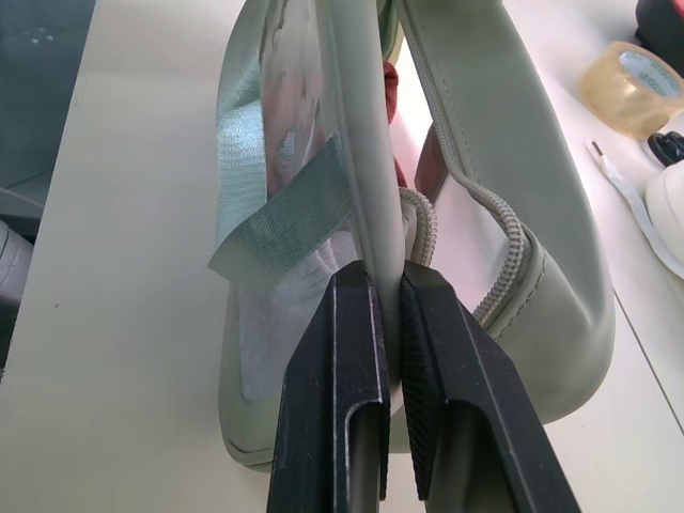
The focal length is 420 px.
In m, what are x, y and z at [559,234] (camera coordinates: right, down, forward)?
(0.055, -0.005, 0.107)

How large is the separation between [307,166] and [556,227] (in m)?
0.065

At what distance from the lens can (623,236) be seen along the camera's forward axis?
1.177 feet

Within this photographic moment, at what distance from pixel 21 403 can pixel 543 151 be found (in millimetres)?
224

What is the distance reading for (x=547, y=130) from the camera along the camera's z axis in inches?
4.84

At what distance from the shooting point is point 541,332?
0.094 metres

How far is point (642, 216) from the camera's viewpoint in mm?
371

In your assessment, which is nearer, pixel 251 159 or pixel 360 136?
pixel 360 136

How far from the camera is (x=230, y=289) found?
229mm

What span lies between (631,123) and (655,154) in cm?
4.1

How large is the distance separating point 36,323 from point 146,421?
0.071m

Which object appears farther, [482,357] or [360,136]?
[360,136]

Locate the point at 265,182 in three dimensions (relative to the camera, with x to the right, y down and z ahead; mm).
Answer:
(-31, -31, 181)

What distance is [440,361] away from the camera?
63mm

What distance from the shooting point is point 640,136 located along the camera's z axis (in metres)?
0.455

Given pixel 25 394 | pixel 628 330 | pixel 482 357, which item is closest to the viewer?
pixel 482 357

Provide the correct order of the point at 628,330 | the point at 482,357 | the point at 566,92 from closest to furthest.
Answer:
the point at 482,357, the point at 628,330, the point at 566,92

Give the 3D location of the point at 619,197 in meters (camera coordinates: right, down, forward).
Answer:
(0.256, -0.052, 0.386)

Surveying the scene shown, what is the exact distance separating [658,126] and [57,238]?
1.809ft

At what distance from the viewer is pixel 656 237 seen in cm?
36.0

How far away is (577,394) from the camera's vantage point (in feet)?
0.342

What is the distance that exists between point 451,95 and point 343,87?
0.149 feet

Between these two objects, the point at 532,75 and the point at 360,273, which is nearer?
the point at 360,273
